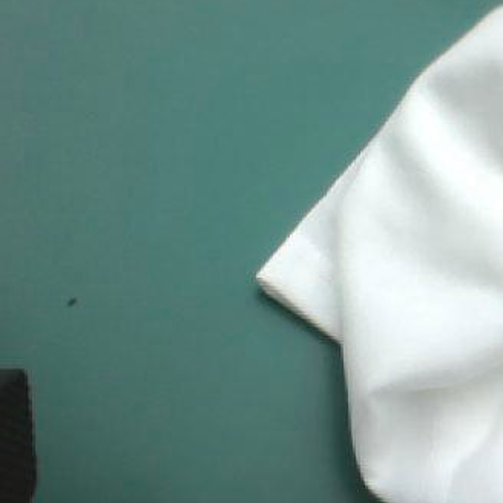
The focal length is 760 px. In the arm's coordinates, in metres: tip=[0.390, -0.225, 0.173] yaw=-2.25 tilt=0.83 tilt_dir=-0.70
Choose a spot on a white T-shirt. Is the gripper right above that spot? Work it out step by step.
White T-shirt: pixel (450, 258)
Going straight down, the gripper lands at: (291, 499)
Offset right in the image: about 0.049 m
Offset up in the image: about 0.064 m
Image right, in the arm's axes = (cos(yaw), sin(yaw)) = (cos(-2.25), sin(-2.25)) = (-0.628, -0.778)
Image up, in the arm's axes = (-sin(yaw), cos(yaw)) = (0.778, -0.628)
Move = offset right * image right + offset up * image up = 0.049 * (-0.628, -0.778) + 0.064 * (0.778, -0.628) = (0.019, -0.078) m
Target = tip + move = (0.390, -0.225) + (0.019, -0.078) = (0.409, -0.303) m
Distance to move = sqrt(0.019^2 + (-0.078)^2) = 0.080 m
Lined up (within 0.02 m)? 0.080 >= 0.02, so no
